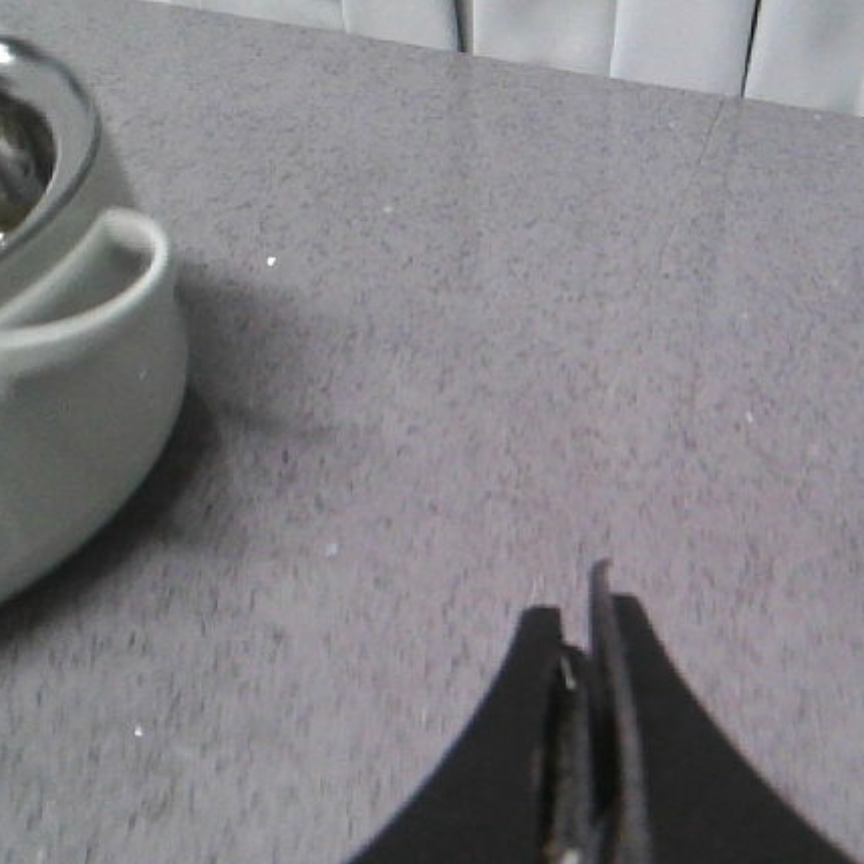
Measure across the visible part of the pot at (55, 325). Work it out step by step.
Physical size ≈ 17.6 cm
Edges: (57, 63), (57, 560)
Apparent size = 560 - 63 = 497 px
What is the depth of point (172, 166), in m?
0.58
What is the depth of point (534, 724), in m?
0.09
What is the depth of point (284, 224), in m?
0.54
